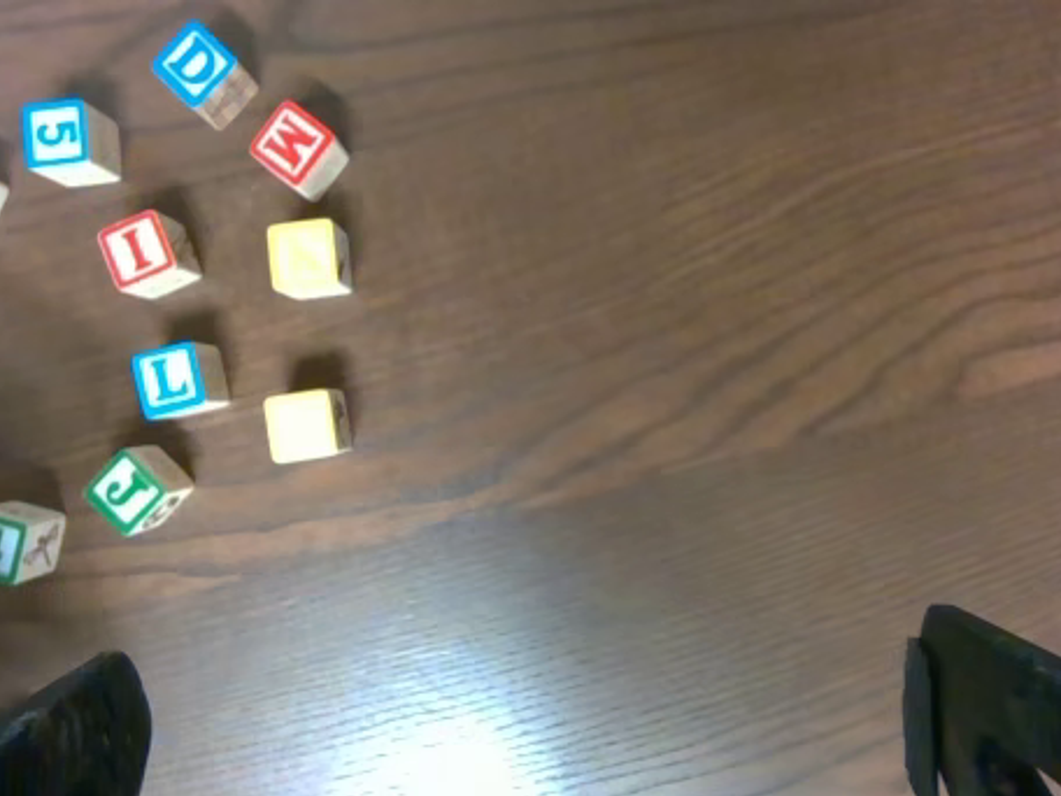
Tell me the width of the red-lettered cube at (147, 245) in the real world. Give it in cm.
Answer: 3.8 centimeters.
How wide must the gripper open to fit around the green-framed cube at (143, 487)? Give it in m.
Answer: 0.038 meters.
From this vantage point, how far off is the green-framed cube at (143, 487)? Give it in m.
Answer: 0.351 meters.
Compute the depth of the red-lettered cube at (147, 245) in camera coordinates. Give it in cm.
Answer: 34.9 centimeters.
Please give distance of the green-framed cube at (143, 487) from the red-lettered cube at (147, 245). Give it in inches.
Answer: 4.4 inches.
